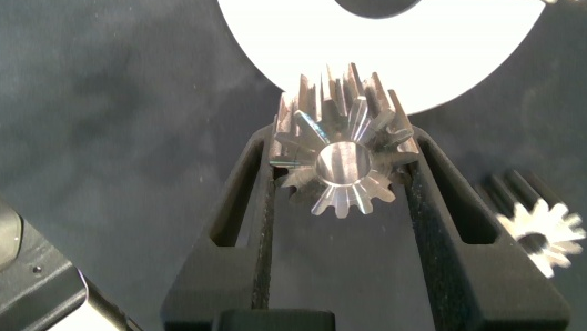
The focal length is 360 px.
Query: please estimate depth for the plate at <275, 42>
Use mm. Leave out the unit.
Result: 155
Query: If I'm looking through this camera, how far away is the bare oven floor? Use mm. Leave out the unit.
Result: Bare oven floor not visible
Query: Give me the depth of the point at <250, 174>. Use mm. Leave out the unit.
Result: 98
Query: Estimate how far from the lens the smaller gear is. Use mm. Leave out the unit.
Result: 101
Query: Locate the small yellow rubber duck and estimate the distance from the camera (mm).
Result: No small yellow rubber duck in this image
